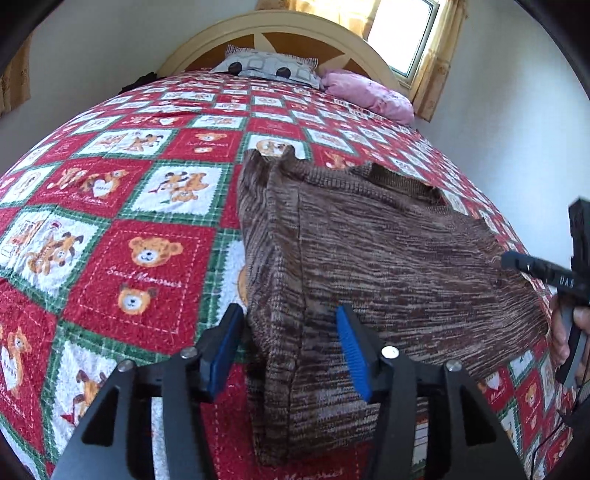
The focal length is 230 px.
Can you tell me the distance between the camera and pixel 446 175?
1.763 ft

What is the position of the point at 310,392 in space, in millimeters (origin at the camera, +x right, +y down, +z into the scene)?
(11, 67, 92)

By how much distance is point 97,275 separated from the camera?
0.108 m

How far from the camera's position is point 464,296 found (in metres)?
0.160

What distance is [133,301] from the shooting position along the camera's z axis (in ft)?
0.350

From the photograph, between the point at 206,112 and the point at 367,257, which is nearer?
the point at 367,257

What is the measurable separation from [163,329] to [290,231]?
9.8 cm

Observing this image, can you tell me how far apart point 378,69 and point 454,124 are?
3.244 ft

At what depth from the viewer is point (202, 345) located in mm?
78

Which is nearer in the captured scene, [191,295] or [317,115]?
[191,295]

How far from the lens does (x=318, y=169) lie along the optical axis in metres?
0.217

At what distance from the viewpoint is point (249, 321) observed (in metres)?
0.110

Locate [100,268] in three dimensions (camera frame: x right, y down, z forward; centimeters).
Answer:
(-12.5, 1.2, 11.2)

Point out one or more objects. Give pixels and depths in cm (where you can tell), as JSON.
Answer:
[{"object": "pink pillow", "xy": [368, 96], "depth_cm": 97.5}, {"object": "red patchwork bedspread", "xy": [122, 236], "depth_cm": 13.4}, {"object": "curved wooden headboard", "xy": [280, 33]}, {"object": "brown knitted sweater", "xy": [387, 251], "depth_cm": 16.9}, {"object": "grey spotted pillow", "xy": [269, 68], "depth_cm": 92.7}]

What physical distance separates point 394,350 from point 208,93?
0.701m

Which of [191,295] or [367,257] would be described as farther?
[367,257]

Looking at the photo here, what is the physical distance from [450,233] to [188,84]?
0.861m

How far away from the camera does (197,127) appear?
0.276 m
